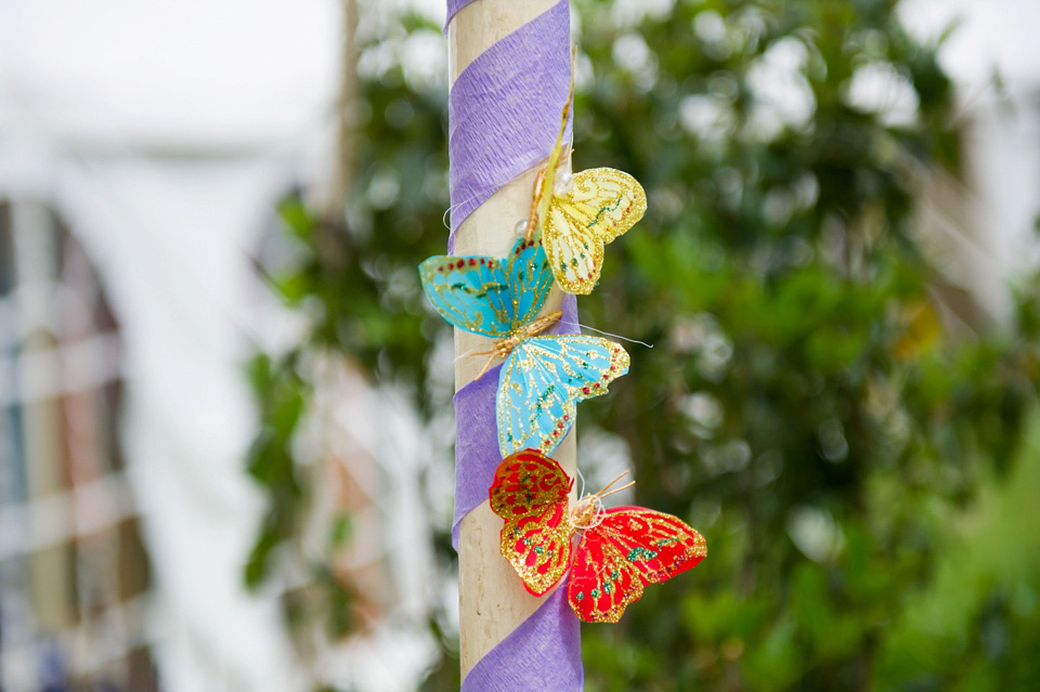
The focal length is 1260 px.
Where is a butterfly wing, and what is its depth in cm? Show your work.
Pixel: (533, 518)
Edge pixels: (524, 449), (543, 593)
Span in the image = sqrt((543 - 524)^2 + (593 - 449)^2) = 145 px
Physical span: about 4.4 cm
Distance = focal length * physical span / span in the image = 1260 * 4.4 / 145 = 38.2 cm
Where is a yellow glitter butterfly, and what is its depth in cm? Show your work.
Pixel: (582, 213)
Edge pixels: (573, 70), (577, 291)
Span in the image = sqrt((577 - 573)^2 + (291 - 70)^2) = 221 px
Physical span: about 6.9 cm
Distance = focal length * physical span / span in the image = 1260 * 6.9 / 221 = 39.3 cm
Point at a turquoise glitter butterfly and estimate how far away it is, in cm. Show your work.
Pixel: (521, 344)
Edge pixels: (467, 258), (573, 420)
Span in the image = sqrt((573 - 467)^2 + (420 - 258)^2) = 194 px
Physical span: about 5.9 cm
Distance = focal length * physical span / span in the image = 1260 * 5.9 / 194 = 38.3 cm
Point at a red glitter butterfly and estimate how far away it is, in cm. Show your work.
Pixel: (599, 540)
Edge pixels: (489, 493), (671, 577)
Span in the image = sqrt((671 - 489)^2 + (577 - 493)^2) = 200 px
Physical span: about 6.3 cm
Distance = focal length * physical span / span in the image = 1260 * 6.3 / 200 = 39.7 cm
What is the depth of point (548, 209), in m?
0.387
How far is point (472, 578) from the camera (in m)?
0.399
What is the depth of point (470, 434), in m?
0.400
